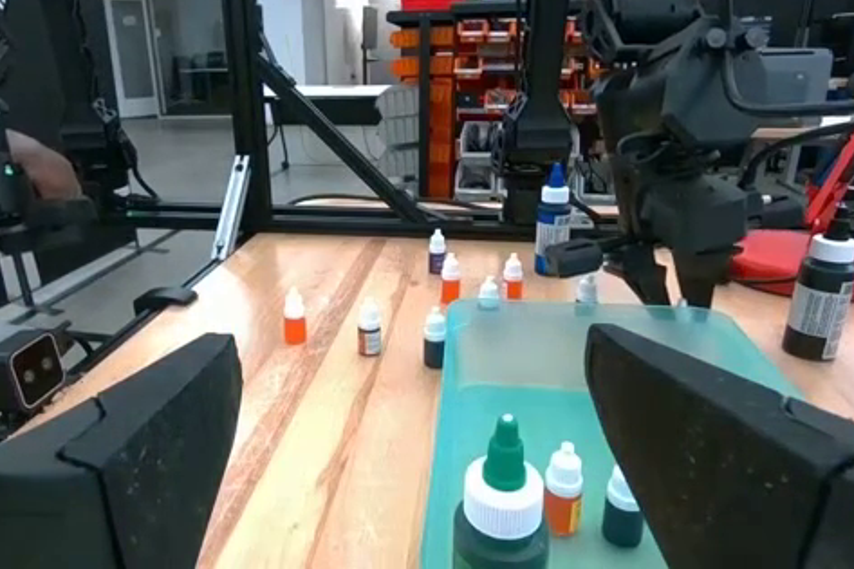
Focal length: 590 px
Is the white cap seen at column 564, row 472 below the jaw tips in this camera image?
yes

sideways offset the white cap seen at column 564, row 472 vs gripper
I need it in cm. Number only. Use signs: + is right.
9.2

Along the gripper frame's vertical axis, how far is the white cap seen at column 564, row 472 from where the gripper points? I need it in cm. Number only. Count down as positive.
15.1

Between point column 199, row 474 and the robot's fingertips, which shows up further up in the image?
the robot's fingertips

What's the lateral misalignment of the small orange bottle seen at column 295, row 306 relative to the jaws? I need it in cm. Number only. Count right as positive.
-6.4

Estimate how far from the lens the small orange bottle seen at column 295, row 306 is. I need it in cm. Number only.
49.9

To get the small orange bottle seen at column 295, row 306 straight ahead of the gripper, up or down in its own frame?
down

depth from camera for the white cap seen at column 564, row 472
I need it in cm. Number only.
29.0

